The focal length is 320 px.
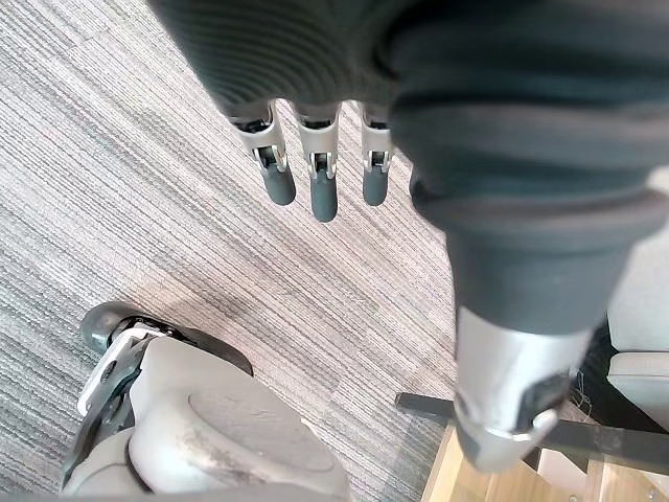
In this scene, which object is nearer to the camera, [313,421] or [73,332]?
[73,332]

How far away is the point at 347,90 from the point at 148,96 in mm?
491

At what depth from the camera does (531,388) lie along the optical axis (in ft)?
0.210

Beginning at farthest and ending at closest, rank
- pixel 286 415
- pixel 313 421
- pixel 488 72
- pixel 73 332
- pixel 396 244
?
pixel 396 244, pixel 313 421, pixel 73 332, pixel 286 415, pixel 488 72

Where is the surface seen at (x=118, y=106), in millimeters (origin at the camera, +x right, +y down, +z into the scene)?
(-300, -206, 420)

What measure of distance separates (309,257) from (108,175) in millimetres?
282

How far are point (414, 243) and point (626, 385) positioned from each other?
1.421ft

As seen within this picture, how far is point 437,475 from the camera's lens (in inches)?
15.66

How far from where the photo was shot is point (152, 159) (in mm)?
424

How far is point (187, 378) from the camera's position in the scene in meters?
0.146

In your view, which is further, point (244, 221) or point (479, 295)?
point (244, 221)

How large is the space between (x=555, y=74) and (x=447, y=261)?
60.9cm

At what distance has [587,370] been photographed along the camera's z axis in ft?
1.977

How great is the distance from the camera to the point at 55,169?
38.3cm

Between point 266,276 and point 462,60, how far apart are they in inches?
17.10

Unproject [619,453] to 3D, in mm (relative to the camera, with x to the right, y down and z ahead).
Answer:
(226, 158, 258)

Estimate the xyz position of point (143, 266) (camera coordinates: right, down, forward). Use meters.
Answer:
(-0.253, 0.006, 0.399)

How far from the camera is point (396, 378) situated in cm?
51.8

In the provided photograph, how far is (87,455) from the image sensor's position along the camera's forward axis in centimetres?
18.7

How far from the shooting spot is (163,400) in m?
0.126

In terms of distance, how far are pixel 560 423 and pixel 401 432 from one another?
0.855 feet

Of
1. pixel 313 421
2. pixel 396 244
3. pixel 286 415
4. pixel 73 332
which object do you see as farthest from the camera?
pixel 396 244

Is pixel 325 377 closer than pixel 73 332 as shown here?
No
